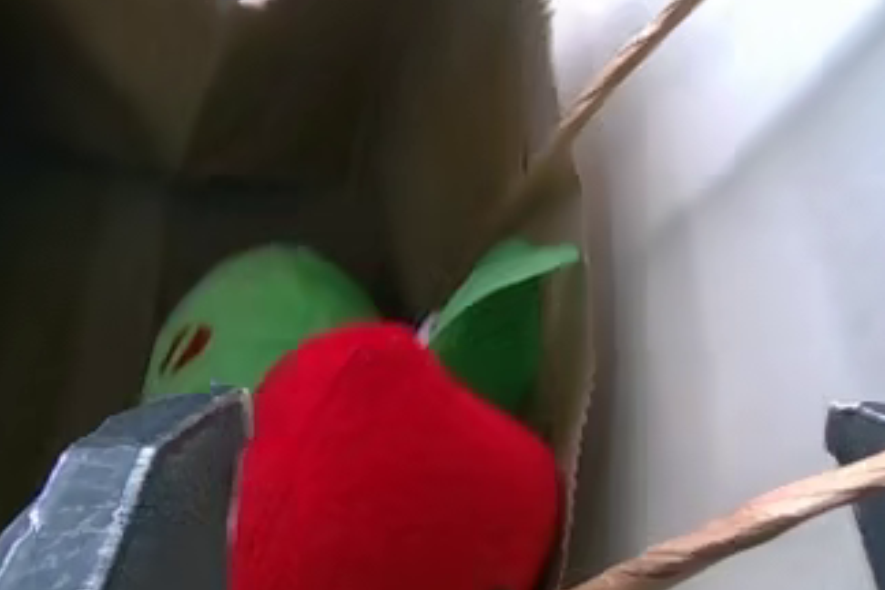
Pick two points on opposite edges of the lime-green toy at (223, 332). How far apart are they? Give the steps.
Actual size ≈ 4.7 cm
Edges: (147, 376), (339, 267)
Size in pixels = √((339 − 147)² + (376 − 267)²) = 221 px
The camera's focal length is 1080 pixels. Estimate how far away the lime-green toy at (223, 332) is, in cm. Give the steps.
Distance = focal length × actual size ÷ size in pixels = 1080 × 4.7 ÷ 221 = 23.0 cm
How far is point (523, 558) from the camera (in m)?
0.149
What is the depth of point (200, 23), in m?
0.226
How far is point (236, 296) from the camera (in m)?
0.228
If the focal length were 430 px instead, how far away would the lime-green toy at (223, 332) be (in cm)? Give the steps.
Distance = focal length × actual size ÷ size in pixels = 430 × 4.7 ÷ 221 = 9.1 cm
